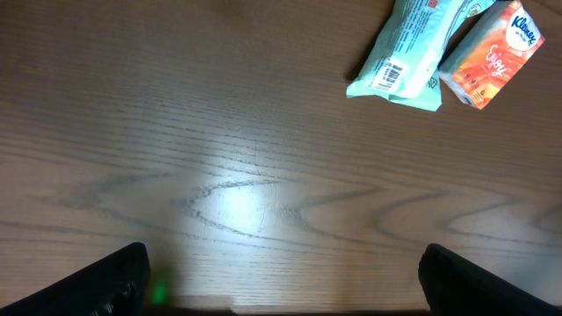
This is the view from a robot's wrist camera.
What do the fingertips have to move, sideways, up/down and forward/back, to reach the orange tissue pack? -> right by 7.0 inches, up by 2.3 inches and forward by 6.8 inches
